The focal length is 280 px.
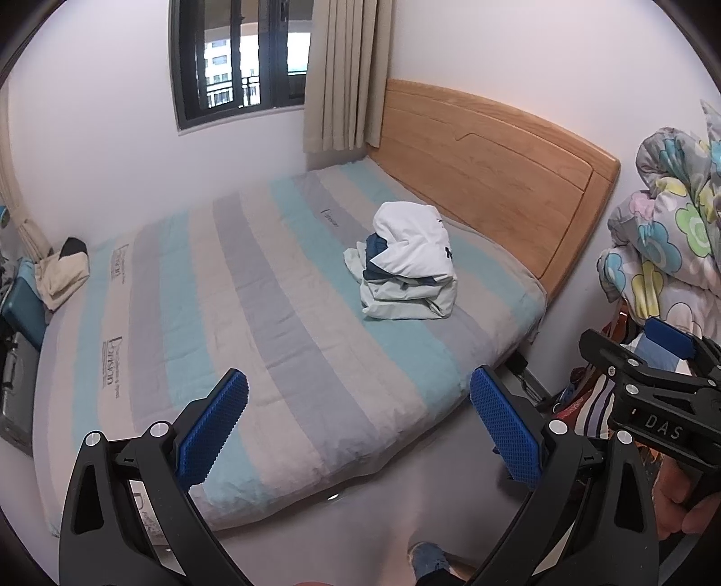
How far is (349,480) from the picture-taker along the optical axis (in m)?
0.890

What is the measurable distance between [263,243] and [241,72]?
0.952 metres

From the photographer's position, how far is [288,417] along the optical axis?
1.931 feet

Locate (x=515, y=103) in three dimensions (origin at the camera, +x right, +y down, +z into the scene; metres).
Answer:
(0.603, -0.737, 0.734)

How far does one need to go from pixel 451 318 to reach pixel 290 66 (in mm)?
1457

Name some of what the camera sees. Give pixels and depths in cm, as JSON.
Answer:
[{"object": "wooden headboard", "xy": [491, 167], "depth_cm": 92.4}, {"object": "striped bed", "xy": [252, 315], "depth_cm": 80.5}]

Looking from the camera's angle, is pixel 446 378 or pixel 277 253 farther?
pixel 277 253

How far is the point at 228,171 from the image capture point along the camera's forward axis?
48.25 inches

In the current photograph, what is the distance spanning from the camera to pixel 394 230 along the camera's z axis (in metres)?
0.834

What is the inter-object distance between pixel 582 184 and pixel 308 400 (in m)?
1.056

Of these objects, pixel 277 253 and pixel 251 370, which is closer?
pixel 251 370

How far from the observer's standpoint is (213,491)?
1.435ft

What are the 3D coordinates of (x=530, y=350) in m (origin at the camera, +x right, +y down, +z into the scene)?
(0.835, 0.262, 1.134)

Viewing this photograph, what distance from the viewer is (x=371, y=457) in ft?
1.981

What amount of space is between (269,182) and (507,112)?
1203 mm

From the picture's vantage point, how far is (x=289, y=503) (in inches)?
20.76

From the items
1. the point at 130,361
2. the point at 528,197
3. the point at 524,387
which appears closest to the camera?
the point at 130,361

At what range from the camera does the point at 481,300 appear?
0.838 metres
